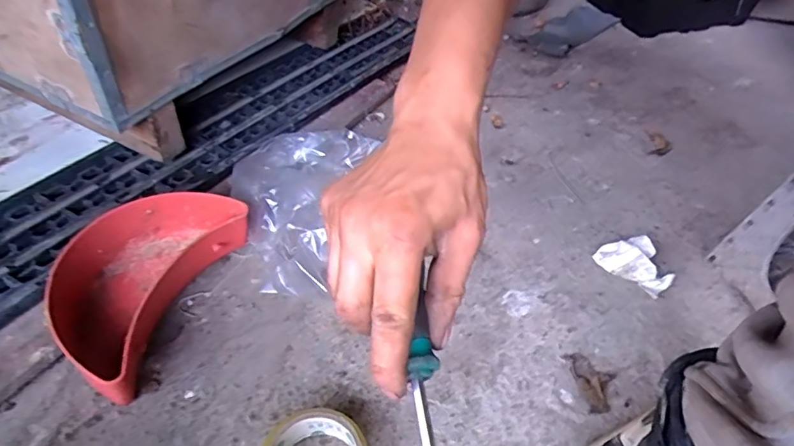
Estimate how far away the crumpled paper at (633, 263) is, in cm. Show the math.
Edge pixels: (602, 245), (671, 284)
True size ≈ 10.2 cm
Size in the image = √((671 − 602)² + (284 − 245)²) = 79 px
Focal length ≈ 510 px
Depth = focal length × true size ÷ size in the image = 510 × 10.2 ÷ 79 = 65.8 cm
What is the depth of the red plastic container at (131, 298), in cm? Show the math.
Edge pixels: (236, 199), (97, 391)
True size ≈ 26.7 cm
Size in the image = √((236 − 97)² + (391 − 199)²) = 237 px
Depth = focal length × true size ÷ size in the image = 510 × 26.7 ÷ 237 = 57.5 cm
